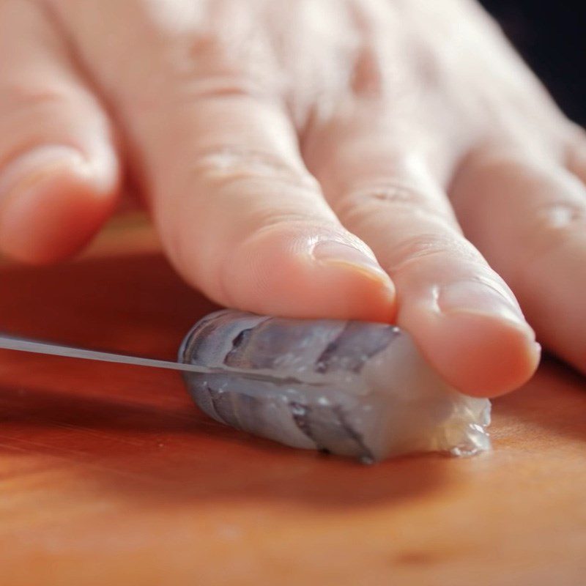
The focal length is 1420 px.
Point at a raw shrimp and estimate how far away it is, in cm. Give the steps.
Pixel: (330, 387)
Edge pixels: (181, 351), (486, 424)
Apparent span = sqrt((486 - 181)^2 + (424 - 351)^2) = 314 px
True span: about 4.4 cm
Depth = focal length * true span / apparent span = 1420 * 4.4 / 314 = 19.9 cm
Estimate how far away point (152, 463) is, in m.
0.196
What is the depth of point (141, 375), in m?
0.233
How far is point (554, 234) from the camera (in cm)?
26.6
